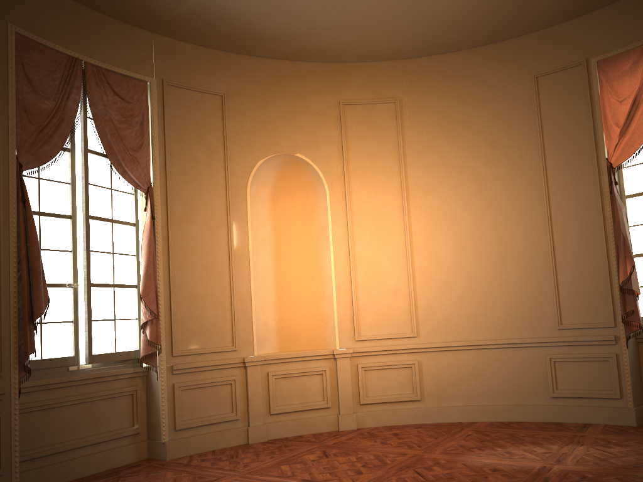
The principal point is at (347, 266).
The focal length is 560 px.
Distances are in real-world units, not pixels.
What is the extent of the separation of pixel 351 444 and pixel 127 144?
364 cm

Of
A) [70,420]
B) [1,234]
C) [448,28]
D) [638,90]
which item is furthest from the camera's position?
[448,28]

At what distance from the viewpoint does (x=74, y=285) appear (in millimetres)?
4940

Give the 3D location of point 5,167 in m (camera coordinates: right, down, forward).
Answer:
(-2.66, -0.77, 4.33)

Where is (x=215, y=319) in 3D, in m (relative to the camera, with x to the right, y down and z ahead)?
(-1.37, 0.55, 5.78)

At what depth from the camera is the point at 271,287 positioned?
6.56 m

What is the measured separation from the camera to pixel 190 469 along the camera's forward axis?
4.89m

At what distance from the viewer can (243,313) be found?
5.95m

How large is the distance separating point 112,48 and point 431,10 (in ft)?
10.4

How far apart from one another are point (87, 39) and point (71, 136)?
38.5 inches

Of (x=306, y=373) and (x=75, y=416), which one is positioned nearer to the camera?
(x=75, y=416)

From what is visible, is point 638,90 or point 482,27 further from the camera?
point 482,27

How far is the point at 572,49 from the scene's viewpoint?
5957 millimetres

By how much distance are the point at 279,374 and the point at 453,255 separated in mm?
2367

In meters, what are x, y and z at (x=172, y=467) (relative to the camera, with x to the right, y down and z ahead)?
(-1.57, 1.80, 5.00)

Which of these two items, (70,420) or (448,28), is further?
(448,28)

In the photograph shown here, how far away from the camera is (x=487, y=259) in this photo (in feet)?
20.6

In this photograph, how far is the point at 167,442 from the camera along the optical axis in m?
5.29

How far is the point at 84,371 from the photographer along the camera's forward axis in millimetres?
4966

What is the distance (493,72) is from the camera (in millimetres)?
6378

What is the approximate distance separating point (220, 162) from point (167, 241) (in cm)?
107

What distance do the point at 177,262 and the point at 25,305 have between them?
1554 mm

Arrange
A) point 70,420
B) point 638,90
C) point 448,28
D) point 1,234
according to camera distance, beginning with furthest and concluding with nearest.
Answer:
point 448,28 > point 638,90 > point 70,420 > point 1,234
